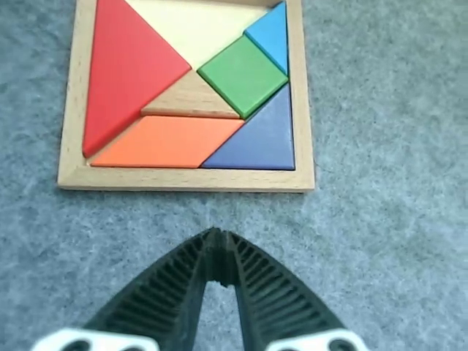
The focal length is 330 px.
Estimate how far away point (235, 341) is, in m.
0.155
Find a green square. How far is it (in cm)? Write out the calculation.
Pixel: (240, 72)
Endpoints: (221, 51), (267, 98)
Size in the image = √((267 - 221)² + (98 - 51)²) = 66 px
Real size ≈ 3.6 cm
Distance from the camera = focal length × real size / size in the image = 330 × 3.6 / 66 = 18.0 cm
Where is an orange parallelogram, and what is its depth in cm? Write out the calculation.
Pixel: (165, 142)
Endpoints: (166, 168), (167, 116)
Size in the image = √((167 - 166)² + (168 - 116)²) = 52 px
Real size ≈ 2.6 cm
Distance from the camera = focal length × real size / size in the image = 330 × 2.6 / 52 = 16.5 cm
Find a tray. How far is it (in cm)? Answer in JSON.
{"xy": [303, 110], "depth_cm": 18.0}
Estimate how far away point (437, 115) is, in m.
0.208
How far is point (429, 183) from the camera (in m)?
0.195
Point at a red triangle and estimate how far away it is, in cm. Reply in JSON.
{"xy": [128, 65], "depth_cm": 16.8}
